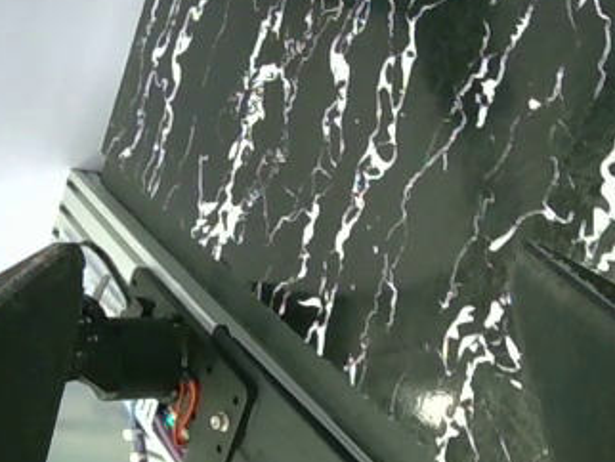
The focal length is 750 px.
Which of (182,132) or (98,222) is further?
(98,222)

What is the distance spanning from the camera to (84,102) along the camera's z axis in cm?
79.4

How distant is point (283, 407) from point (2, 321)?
0.414 meters

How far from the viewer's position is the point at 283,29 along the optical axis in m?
0.551

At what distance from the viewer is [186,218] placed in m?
0.634

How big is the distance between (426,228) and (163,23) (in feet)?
1.273

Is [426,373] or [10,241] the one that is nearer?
[426,373]

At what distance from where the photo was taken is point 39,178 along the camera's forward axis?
809mm

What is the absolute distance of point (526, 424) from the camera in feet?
1.227

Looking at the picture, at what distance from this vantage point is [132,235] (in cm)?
69.8

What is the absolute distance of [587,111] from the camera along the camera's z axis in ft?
1.178

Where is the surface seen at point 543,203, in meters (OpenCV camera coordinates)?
(0.118, -0.014, 0.375)

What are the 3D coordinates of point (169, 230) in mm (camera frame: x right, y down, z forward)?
(-121, -2, 657)

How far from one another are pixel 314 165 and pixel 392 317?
125mm

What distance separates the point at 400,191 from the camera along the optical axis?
1.473ft

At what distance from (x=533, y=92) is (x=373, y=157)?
0.385 ft

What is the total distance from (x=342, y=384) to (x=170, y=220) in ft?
0.822

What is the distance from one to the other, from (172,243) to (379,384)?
26.6 centimetres

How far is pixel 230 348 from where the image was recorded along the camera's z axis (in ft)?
1.837

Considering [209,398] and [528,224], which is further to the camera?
[209,398]

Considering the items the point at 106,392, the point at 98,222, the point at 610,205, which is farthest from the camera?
the point at 98,222

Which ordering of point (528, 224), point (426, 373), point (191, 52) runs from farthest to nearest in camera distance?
point (191, 52) → point (426, 373) → point (528, 224)

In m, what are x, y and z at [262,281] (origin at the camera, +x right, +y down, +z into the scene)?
(-0.033, 0.036, 0.546)
